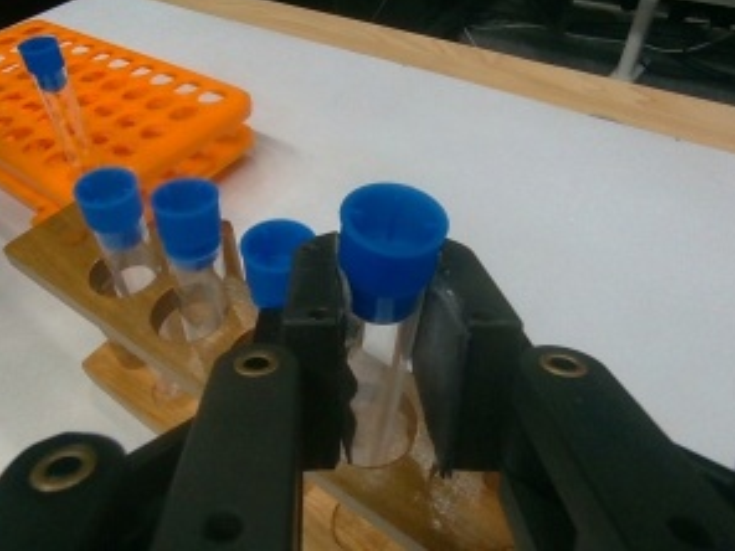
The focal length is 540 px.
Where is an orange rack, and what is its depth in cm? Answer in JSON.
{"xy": [165, 115], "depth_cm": 30.9}
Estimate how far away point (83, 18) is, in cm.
55.3
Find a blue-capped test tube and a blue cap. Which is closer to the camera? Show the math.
Blue-capped test tube: pixel (184, 199), depth ≈ 13.2 cm
Blue cap: pixel (393, 219), depth ≈ 7.6 cm
Comparison: 7.6 < 13.2
Answer: blue cap
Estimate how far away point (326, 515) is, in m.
0.179
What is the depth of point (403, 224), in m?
0.075
